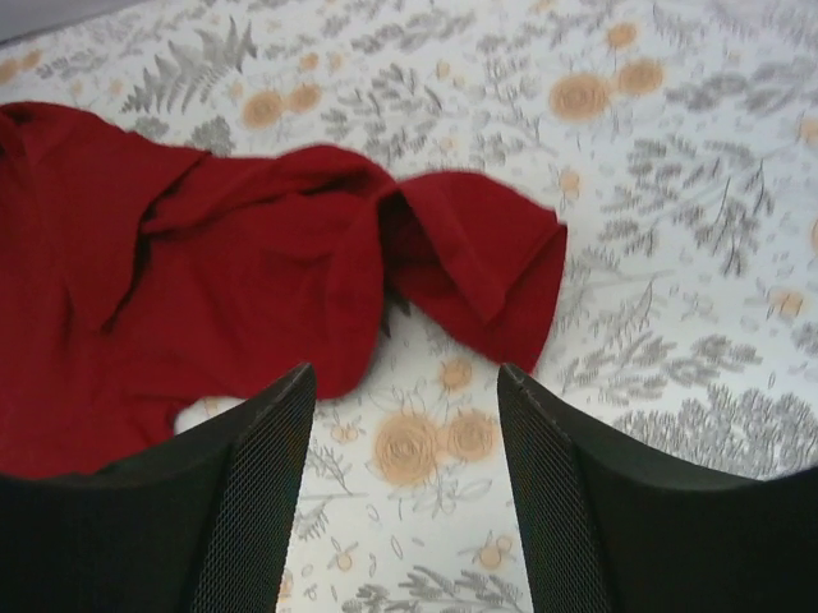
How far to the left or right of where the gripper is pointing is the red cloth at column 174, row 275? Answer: The side offset from the fingertips to the red cloth at column 174, row 275 works out to 183 millimetres left.
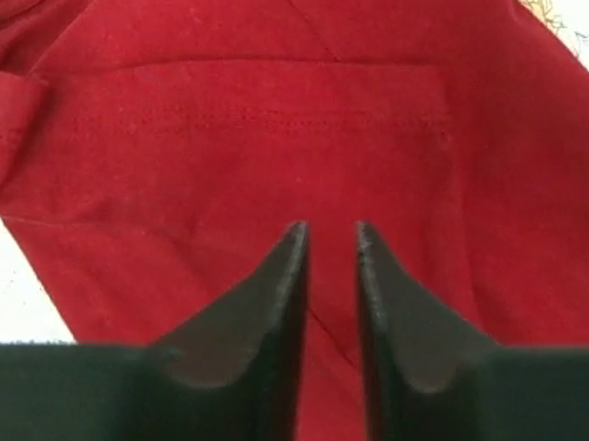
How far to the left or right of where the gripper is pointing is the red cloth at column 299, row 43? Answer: The side offset from the fingertips to the red cloth at column 299, row 43 works out to 12 millimetres left.
